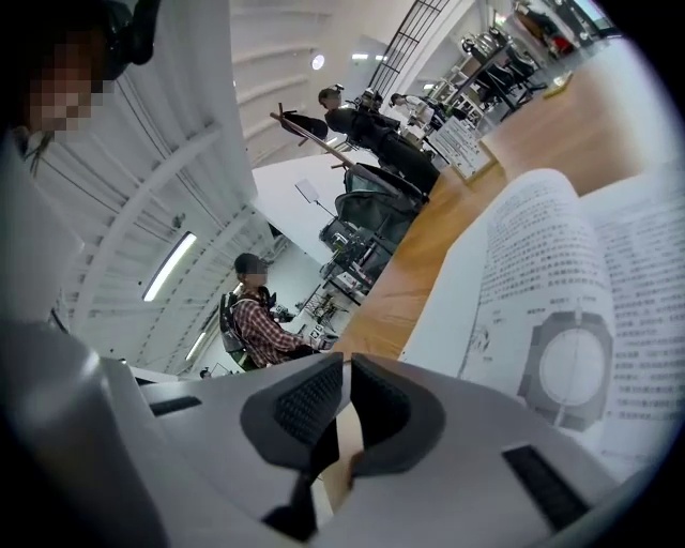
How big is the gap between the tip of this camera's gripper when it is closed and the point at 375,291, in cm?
29.9

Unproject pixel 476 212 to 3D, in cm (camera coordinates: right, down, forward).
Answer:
(21.9, -10.5, 21.7)

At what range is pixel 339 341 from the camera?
36.2 centimetres

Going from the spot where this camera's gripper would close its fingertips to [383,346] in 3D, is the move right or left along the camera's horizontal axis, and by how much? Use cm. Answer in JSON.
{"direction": "right", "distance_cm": 6.1}

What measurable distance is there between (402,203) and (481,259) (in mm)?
573

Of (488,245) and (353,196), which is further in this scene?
(353,196)

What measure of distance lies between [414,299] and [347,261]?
118.5 centimetres

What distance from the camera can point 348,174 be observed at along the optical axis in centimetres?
74.9

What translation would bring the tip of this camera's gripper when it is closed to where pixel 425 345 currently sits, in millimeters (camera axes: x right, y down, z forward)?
(92, 22, 49)

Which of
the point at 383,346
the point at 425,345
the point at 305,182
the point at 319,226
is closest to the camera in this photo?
the point at 425,345

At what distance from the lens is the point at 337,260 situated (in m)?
1.372

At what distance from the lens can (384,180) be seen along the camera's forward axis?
0.649 m

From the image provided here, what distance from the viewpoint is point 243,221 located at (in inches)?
110.06

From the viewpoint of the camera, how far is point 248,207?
2820 mm

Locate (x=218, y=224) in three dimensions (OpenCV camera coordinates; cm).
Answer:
(-231.7, -92.4, 242.9)

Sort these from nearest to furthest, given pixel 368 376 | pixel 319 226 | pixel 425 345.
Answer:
pixel 368 376
pixel 425 345
pixel 319 226

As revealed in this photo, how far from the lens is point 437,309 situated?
0.574ft

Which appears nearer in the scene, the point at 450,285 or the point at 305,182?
the point at 450,285

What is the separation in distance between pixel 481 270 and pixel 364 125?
61.56 inches

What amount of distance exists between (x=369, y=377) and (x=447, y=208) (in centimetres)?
40.2

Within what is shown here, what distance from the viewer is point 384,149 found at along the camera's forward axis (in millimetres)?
1147

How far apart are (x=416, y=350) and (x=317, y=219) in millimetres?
3216

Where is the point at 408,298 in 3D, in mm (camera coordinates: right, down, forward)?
(100, 37, 248)

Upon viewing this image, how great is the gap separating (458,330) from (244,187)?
10.343ft

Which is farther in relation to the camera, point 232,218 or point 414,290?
point 232,218

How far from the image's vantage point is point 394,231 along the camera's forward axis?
0.819 m

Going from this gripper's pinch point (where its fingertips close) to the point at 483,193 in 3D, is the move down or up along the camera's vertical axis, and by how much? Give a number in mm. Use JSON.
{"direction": "up", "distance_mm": 205}
